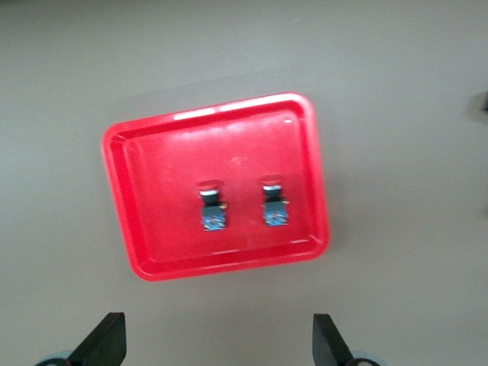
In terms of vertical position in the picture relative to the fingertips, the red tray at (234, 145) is further up.
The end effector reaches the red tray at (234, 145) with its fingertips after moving 0.001 metres to the right, 0.119 metres up and 0.358 metres forward.
